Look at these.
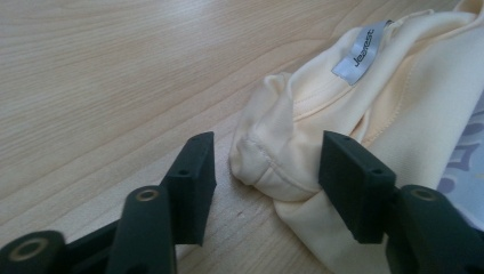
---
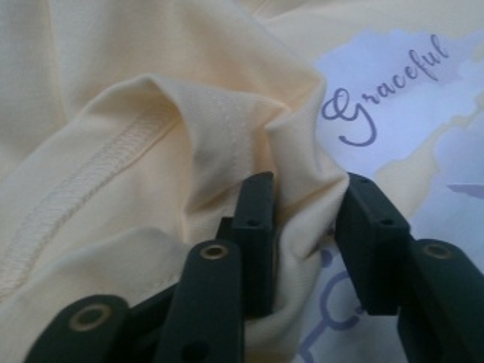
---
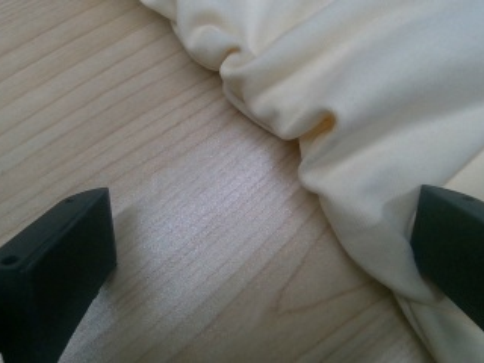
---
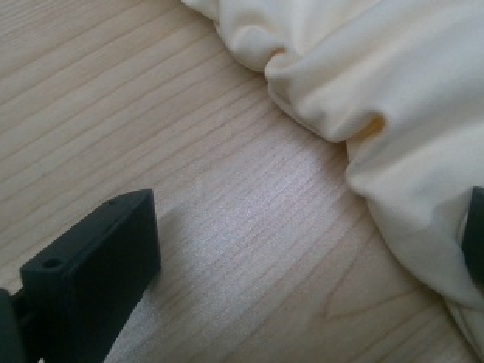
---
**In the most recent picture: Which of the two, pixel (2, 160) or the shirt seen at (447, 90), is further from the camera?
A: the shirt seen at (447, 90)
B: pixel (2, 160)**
B

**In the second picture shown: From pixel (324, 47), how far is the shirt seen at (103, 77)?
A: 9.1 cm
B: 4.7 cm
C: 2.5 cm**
A

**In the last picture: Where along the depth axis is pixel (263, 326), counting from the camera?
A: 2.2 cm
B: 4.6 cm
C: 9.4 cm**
C

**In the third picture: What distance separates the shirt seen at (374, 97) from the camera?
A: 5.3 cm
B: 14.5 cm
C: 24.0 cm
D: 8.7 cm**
D

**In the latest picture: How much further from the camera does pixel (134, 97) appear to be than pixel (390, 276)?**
2.7 cm

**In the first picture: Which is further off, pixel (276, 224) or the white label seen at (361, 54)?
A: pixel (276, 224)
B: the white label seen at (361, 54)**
B

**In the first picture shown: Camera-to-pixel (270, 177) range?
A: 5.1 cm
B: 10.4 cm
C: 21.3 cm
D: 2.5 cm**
B

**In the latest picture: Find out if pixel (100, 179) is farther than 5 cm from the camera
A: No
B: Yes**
B

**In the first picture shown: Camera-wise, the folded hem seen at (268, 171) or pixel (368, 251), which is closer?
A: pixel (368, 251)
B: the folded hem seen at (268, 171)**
A

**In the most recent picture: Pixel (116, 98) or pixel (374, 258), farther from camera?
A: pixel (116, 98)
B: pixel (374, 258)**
A

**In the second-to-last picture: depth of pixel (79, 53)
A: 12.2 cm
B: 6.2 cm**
A

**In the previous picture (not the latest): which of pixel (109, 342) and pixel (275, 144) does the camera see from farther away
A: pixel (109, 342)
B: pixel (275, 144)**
B

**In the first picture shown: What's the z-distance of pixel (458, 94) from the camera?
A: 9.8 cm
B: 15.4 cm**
A

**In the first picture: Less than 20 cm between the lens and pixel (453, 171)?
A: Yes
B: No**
A

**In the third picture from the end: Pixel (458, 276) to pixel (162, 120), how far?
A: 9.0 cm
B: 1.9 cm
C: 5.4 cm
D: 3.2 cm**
A

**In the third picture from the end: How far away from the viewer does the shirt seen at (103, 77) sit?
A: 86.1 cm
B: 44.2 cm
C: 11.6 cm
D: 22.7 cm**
C

